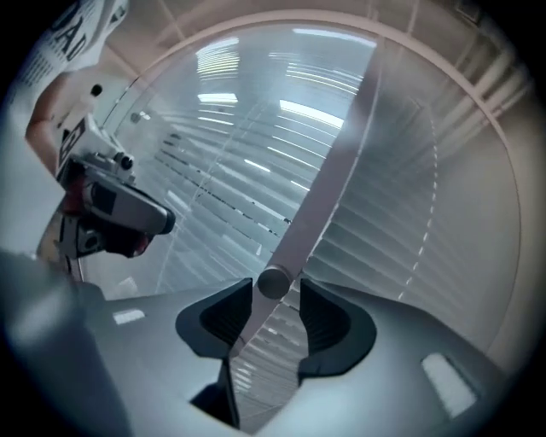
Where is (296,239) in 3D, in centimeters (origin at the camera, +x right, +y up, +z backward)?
(2.2, -2.2, -12.6)

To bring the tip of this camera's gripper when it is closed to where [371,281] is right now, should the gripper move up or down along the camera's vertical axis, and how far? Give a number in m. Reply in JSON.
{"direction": "down", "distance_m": 0.026}

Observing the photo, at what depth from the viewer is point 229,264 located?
0.170m

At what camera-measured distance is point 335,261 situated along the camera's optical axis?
5.46 inches

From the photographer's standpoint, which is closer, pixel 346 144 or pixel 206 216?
pixel 346 144

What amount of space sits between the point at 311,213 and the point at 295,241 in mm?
32

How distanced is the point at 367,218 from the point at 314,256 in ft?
0.262

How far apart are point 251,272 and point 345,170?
6.60 inches

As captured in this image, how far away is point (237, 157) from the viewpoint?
190 millimetres

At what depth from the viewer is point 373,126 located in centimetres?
14.4

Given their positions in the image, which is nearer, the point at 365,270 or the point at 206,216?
the point at 365,270

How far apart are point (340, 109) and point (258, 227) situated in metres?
0.239

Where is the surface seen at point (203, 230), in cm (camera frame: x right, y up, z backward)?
(-10.9, -2.1, -18.4)

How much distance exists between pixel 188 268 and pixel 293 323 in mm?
180

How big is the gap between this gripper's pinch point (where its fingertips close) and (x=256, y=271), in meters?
0.060

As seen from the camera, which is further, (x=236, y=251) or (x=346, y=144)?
(x=236, y=251)

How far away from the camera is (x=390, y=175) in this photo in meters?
0.136

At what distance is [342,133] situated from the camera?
0.411ft

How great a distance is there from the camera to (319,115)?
0.174 m

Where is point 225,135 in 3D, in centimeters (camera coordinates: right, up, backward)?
(-8.7, 14.8, -20.1)

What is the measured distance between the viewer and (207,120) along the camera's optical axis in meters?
0.216

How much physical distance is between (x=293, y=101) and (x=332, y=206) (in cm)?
21.2

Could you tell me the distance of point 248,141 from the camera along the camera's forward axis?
7.50 inches

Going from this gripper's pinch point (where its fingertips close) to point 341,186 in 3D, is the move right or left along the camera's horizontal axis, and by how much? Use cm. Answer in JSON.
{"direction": "right", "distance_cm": 7.7}

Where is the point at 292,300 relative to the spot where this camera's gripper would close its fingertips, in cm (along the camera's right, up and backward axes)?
(2.9, -4.8, -3.2)
